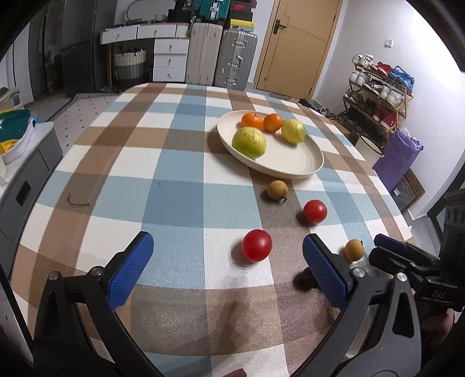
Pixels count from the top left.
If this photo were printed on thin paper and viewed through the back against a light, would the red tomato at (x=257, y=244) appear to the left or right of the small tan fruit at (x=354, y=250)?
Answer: Right.
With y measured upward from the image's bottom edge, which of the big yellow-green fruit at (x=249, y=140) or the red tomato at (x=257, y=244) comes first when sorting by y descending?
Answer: The big yellow-green fruit.
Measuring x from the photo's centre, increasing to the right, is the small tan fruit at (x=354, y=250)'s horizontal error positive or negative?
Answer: Positive.
